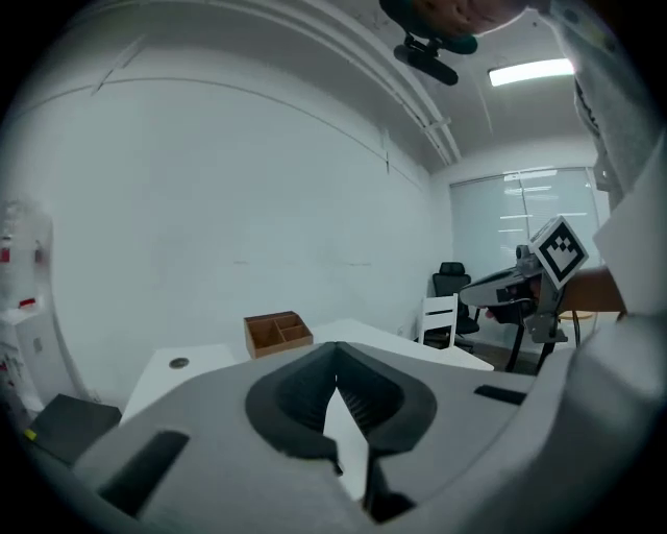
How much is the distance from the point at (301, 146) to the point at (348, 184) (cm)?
43.7 cm.
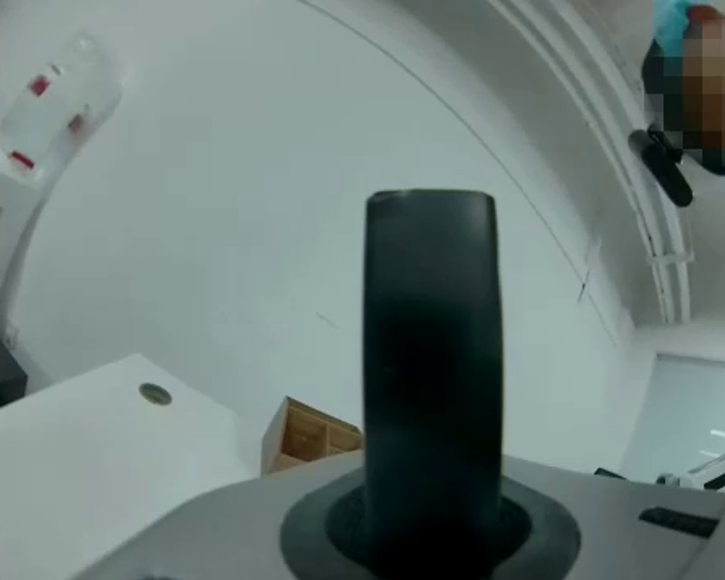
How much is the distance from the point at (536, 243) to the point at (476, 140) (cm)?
63.5 cm.
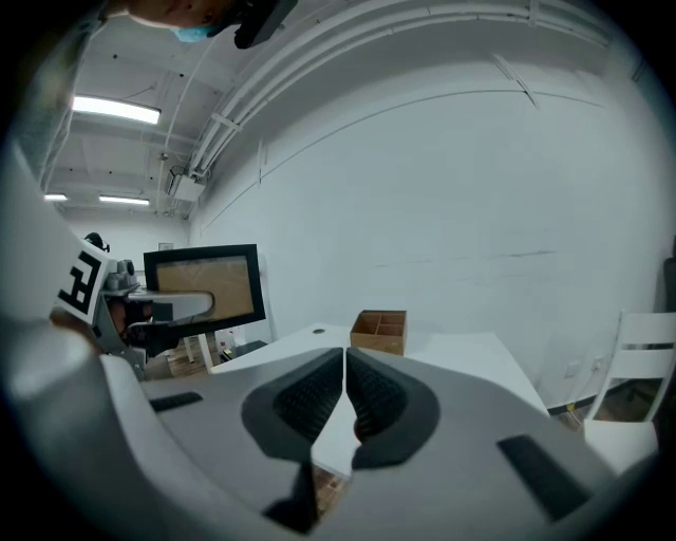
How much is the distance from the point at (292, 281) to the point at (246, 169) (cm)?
181.9 cm.
